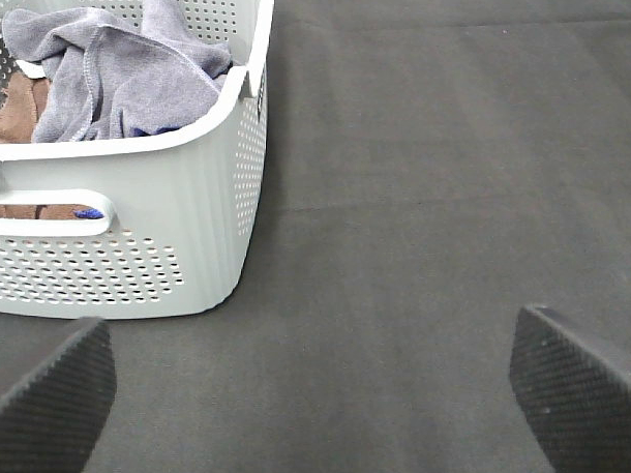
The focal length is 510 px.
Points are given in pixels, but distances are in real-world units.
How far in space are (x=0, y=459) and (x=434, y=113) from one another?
55.1 cm

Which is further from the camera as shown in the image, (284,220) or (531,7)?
(531,7)

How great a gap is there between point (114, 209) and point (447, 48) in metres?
0.518

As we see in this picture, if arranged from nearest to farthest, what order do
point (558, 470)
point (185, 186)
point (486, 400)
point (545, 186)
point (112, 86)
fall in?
point (558, 470)
point (185, 186)
point (486, 400)
point (112, 86)
point (545, 186)

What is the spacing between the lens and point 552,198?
49.4 centimetres

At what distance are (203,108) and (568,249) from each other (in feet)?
1.117

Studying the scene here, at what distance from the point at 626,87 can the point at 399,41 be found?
27.7cm

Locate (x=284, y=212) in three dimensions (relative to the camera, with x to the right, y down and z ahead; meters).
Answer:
(-0.028, -0.022, 0.473)

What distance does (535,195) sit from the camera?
0.497 m

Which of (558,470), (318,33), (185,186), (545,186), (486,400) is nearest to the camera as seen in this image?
(558,470)

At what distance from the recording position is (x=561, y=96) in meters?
0.598

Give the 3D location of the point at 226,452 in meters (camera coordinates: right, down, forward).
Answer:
(-0.059, 0.142, 0.344)

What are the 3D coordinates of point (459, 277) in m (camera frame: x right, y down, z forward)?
(0.121, 0.035, 0.434)

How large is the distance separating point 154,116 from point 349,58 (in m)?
0.308

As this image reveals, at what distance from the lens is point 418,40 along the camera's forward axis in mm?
665

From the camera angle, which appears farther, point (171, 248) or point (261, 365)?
point (261, 365)

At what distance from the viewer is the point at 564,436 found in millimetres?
103

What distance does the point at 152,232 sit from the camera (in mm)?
307

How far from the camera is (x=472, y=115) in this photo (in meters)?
0.571

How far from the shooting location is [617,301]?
42.4 cm

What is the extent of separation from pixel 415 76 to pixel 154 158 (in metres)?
0.441

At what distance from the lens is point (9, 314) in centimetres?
40.0

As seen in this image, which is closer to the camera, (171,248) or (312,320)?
(171,248)
